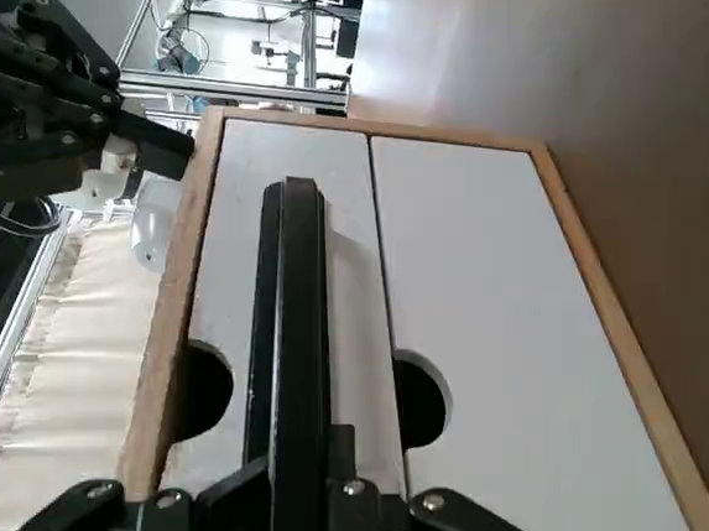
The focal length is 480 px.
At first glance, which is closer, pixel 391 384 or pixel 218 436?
pixel 218 436

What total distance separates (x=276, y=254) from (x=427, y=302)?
70mm

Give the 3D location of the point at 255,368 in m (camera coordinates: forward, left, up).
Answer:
(0.163, 0.034, -0.035)

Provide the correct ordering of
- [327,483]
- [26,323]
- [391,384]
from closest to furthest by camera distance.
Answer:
1. [327,483]
2. [391,384]
3. [26,323]

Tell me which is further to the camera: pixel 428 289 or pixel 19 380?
pixel 19 380

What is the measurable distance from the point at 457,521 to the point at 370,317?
0.110 metres

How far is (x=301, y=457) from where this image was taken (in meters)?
0.128

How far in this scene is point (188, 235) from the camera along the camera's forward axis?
21.4 centimetres

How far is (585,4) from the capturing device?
0.278 metres

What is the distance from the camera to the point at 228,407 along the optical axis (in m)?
0.167

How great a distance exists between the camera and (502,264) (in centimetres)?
23.5

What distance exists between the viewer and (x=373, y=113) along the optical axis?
949 millimetres

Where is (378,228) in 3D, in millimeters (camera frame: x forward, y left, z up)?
(239, -12, 18)

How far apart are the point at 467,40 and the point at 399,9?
37.4 centimetres

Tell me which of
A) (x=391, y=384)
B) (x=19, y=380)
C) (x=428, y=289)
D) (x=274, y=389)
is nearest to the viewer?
(x=274, y=389)

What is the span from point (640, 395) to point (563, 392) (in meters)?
0.034

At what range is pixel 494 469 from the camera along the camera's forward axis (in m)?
0.169

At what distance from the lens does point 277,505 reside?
111 mm

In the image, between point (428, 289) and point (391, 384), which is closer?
point (391, 384)

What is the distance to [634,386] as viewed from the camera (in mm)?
201

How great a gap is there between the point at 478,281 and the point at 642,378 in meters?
0.080

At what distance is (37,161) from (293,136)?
0.126 m

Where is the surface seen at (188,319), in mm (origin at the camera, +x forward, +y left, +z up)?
(191, 67, -22)
